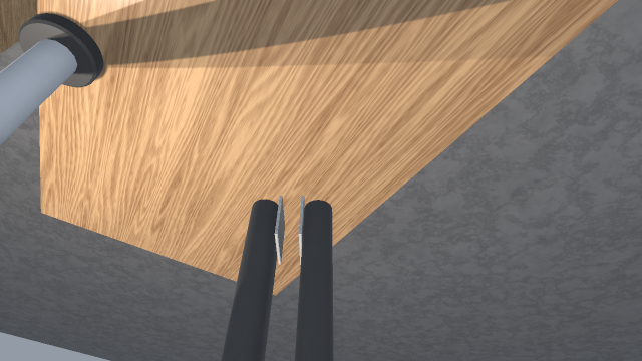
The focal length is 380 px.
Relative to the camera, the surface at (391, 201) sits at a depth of one hundred fifty-seven centimetres.
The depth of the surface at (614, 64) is one hundred five centimetres.
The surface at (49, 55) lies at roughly forty-three centimetres from the camera.
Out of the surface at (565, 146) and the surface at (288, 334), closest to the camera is the surface at (565, 146).
